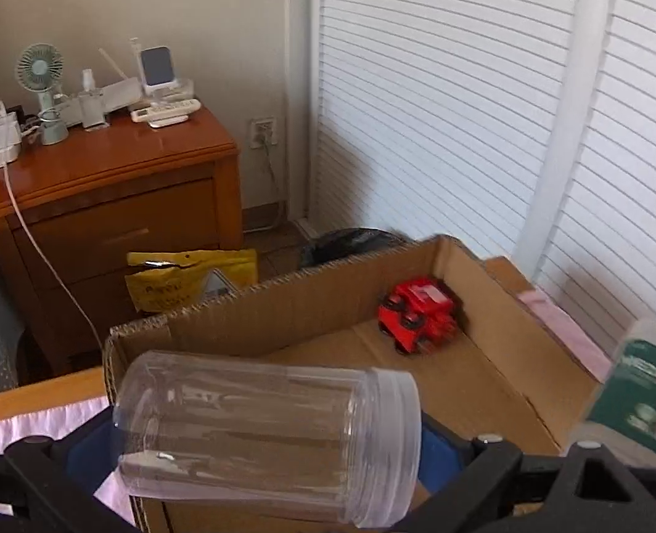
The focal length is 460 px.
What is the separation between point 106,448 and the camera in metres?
0.108

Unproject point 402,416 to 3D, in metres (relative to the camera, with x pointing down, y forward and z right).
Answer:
(0.040, 0.119, 0.021)

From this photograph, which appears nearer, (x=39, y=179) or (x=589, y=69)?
(x=589, y=69)

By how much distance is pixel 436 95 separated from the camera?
78.7 cm

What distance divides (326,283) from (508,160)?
1.660ft

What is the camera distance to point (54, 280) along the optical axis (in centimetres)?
74.2

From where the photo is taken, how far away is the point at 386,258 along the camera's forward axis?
1.069 feet

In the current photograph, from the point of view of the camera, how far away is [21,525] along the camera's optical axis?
0.051 metres

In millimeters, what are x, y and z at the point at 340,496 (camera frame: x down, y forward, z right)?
(60, 110, 5)

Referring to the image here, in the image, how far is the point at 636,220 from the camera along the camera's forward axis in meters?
0.466

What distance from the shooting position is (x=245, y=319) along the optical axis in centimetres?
29.2

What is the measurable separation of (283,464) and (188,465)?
2.6cm

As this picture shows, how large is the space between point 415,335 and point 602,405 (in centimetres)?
17.3

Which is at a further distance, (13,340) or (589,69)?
(13,340)

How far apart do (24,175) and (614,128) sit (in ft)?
2.981

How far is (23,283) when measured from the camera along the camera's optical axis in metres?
0.715

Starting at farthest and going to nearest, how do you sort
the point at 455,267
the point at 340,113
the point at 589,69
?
the point at 340,113, the point at 589,69, the point at 455,267

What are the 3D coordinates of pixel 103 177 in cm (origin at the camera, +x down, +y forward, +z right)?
(-15.4, 68.7, -36.6)

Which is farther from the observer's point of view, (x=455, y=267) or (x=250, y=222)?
(x=250, y=222)

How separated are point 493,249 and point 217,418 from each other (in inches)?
28.87

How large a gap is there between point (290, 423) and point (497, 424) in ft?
0.699

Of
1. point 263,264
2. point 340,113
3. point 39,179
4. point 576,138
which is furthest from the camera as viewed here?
point 263,264

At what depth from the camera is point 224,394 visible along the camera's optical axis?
121mm
